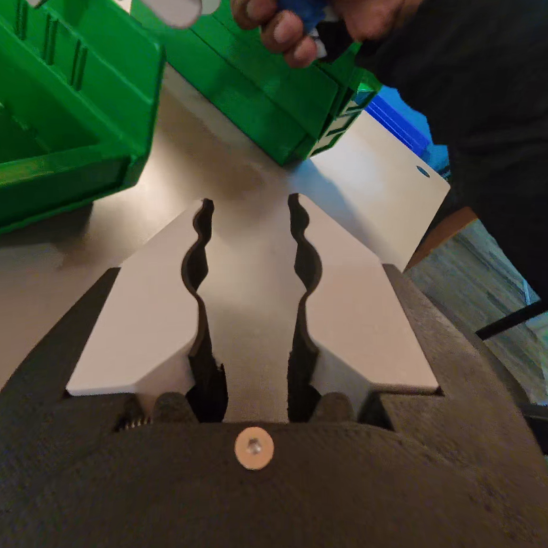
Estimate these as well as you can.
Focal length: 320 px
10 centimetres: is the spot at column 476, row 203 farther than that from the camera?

yes

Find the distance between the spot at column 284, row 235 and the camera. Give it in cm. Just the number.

27.6

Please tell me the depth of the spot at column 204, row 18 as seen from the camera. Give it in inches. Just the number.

11.3

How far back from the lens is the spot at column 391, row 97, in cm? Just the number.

90.8

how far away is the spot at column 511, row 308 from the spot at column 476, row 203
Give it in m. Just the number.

3.348

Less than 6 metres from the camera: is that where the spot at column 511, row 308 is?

yes

